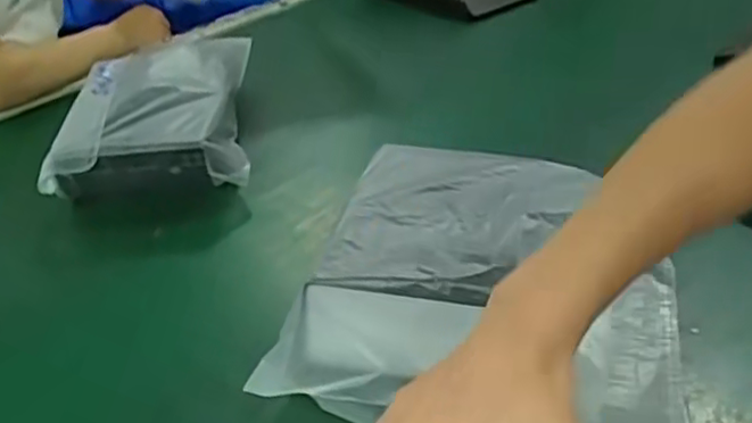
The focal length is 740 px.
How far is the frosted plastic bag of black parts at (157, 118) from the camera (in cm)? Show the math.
Edges: (37, 180), (249, 161)
Actual size ≈ 25.8 cm
Size in pixels = √((249 − 37)² + (180 − 161)²) = 213 px
Distance from the camera = focal length × actual size ÷ size in pixels = 740 × 25.8 ÷ 213 = 89.6 cm
